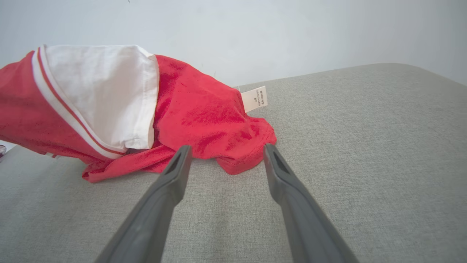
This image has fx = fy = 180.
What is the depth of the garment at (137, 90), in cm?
21.2
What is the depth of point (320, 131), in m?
0.225
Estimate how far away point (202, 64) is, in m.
0.567
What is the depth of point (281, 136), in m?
0.231
